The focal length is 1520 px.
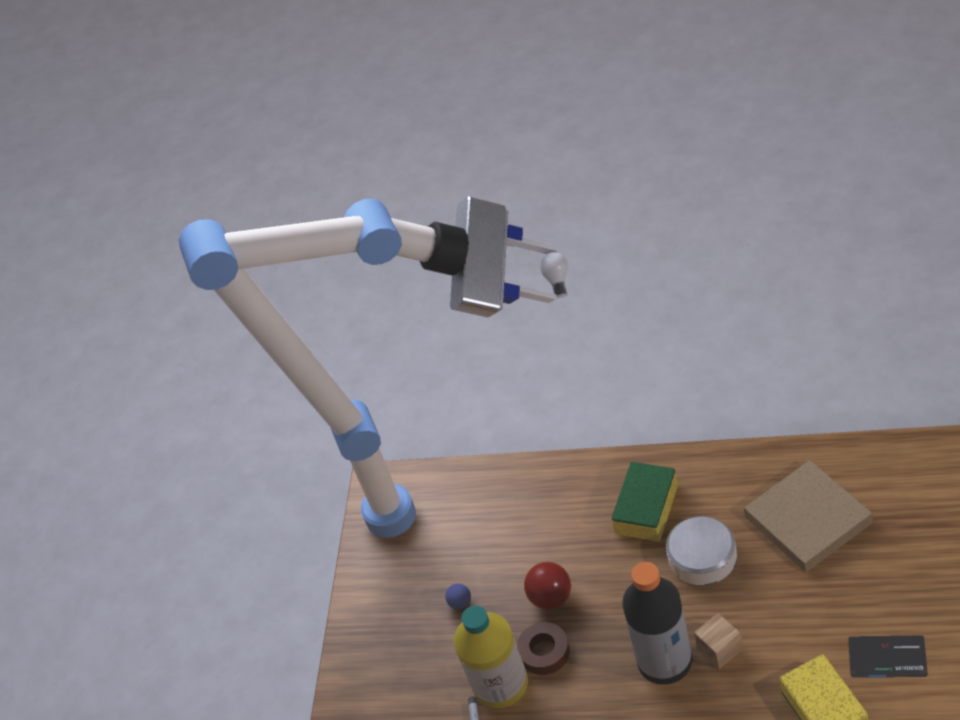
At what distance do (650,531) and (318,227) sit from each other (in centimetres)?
58.1

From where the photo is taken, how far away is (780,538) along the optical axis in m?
1.874

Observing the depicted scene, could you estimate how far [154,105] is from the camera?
14.052 ft

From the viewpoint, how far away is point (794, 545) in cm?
186.4

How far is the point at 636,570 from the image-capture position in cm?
168.8

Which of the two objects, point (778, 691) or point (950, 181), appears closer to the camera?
point (778, 691)

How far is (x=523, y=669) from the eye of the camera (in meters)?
1.819

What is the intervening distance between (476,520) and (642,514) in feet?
0.755

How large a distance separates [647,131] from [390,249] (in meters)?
2.153

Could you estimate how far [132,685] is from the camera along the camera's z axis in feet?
9.877

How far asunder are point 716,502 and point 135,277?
2.231m

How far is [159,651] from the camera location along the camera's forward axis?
120.12 inches

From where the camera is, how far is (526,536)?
78.00 inches

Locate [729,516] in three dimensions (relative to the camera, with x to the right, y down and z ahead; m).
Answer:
(0.317, 0.199, 1.937)

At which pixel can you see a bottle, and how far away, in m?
(490, 658), 1.746 m

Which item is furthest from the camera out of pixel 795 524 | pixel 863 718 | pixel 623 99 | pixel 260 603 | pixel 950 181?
pixel 623 99

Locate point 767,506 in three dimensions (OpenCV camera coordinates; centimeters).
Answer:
(36.1, 18.4, 190.9)

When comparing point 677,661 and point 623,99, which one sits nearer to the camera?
point 677,661
